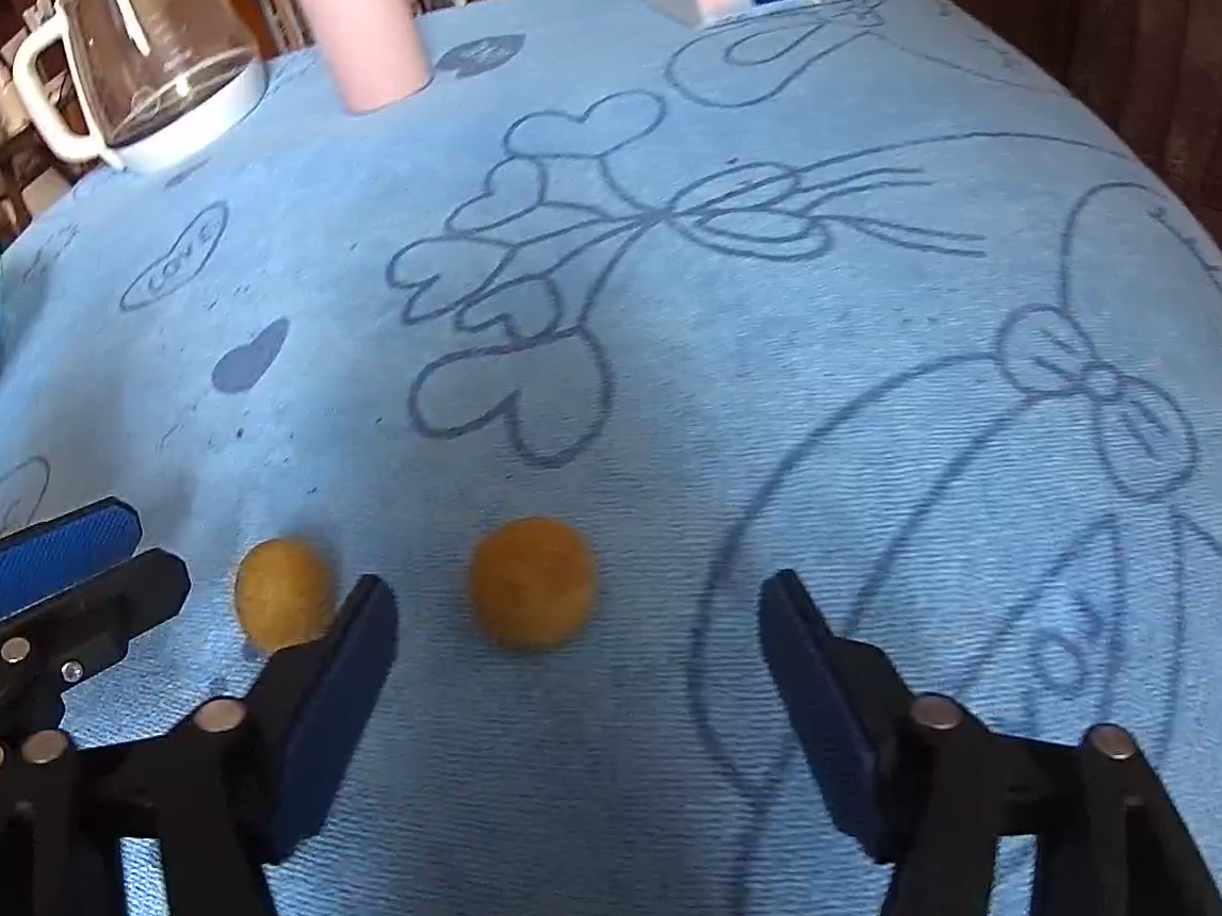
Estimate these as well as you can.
Quick check: how far is the kettle at <166, 67> from the yellowish fruit at <533, 572>? Report lengths in centimeters. No need to be exact. Return JSON.
Answer: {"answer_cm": 48}
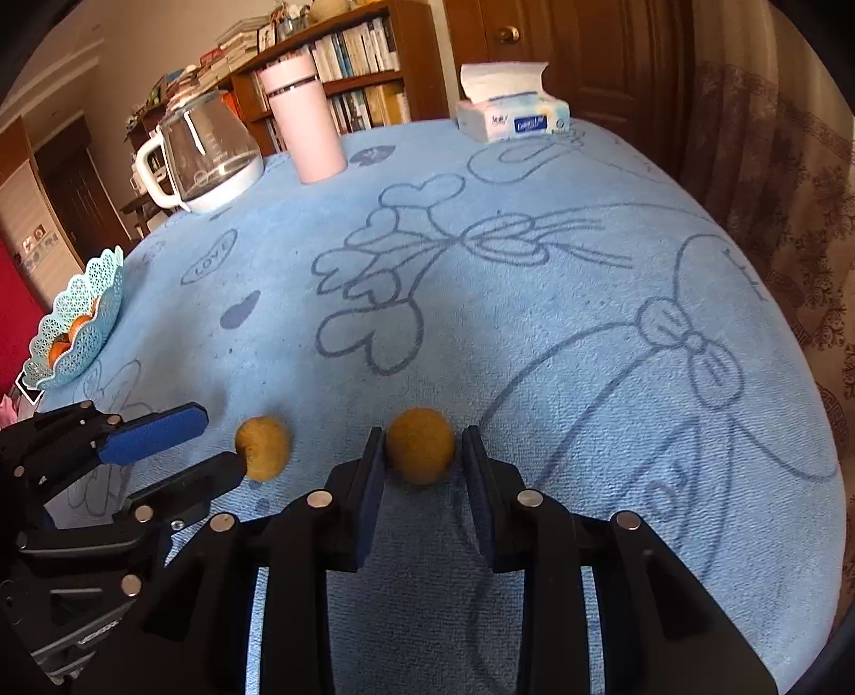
Quick check: how far is the yellowish fruit at <420, 438> from the kettle at <215, 160>? Report lengths in centimeters. No need to be exact. Return JSON.
Answer: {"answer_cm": 49}
